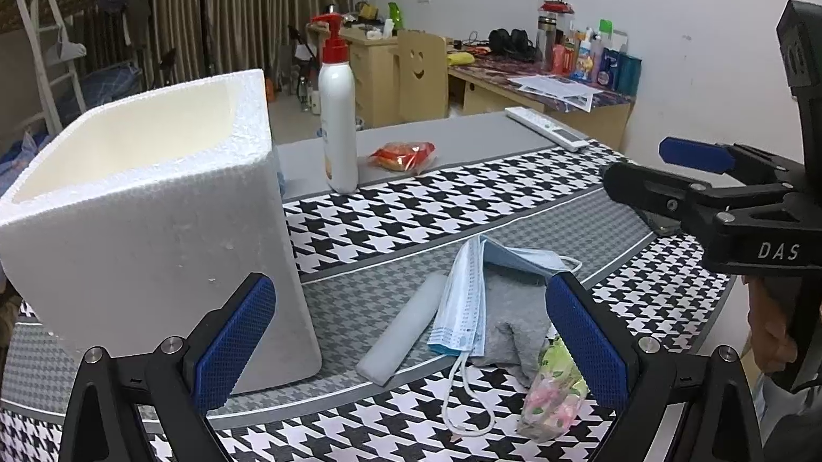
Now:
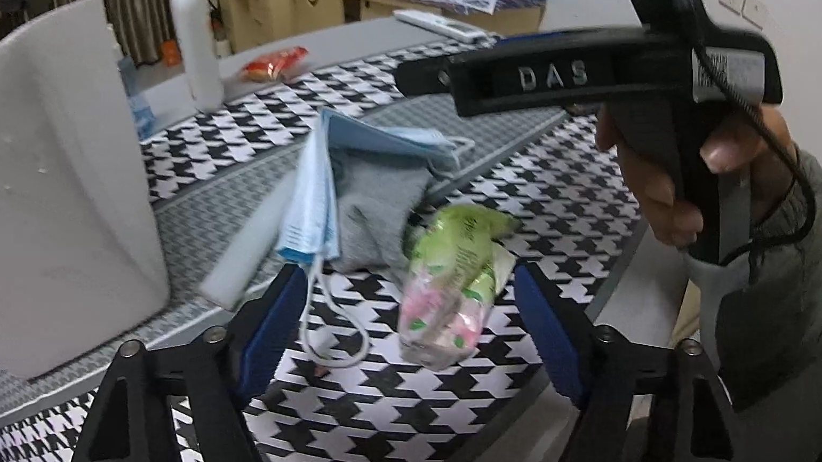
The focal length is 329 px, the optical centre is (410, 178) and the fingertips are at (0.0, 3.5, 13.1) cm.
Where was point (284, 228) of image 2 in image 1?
[437, 327]
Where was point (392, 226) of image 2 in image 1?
[536, 343]
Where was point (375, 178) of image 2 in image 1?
[507, 291]
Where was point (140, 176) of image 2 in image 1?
[291, 253]
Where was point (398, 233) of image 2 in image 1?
[539, 348]
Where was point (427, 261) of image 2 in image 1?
[552, 367]
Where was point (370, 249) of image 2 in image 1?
[508, 353]
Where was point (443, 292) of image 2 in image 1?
[559, 390]
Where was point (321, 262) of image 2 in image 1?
[466, 358]
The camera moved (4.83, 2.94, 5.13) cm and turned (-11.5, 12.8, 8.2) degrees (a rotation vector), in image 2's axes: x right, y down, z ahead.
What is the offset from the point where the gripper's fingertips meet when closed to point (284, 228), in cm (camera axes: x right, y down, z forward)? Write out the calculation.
Same point in image 1: (437, 327)
Lens distortion: too large to triangulate
Estimated depth ≈ 16.0 cm
Right of the camera ≈ -6.5 cm
Down from the camera ≈ 2.5 cm
Offset = (right, down, depth) − fingertips = (-6.5, 2.5, 16.0) − (0.0, 3.5, 13.1) = (-6.5, -1.0, 2.9) cm
Would closing now pinch that exact spot? no
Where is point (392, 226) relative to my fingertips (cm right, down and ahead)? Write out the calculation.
Same point in image 1: (536, 343)
Lens distortion: too large to triangulate
Estimated depth ≈ 13.4 cm
Right of the camera = (x − centre x) × depth / focal length = (392 − 410) × 13.4 / 329 = -0.7 cm
Down from the camera = (y − centre y) × depth / focal length = (226 − 178) × 13.4 / 329 = 2.0 cm
Offset = (right, down, depth) − fingertips = (-0.7, 2.0, 13.4) − (0.0, 3.5, 13.1) = (-0.7, -1.5, 0.3) cm
Would closing now pinch that exact spot? maybe
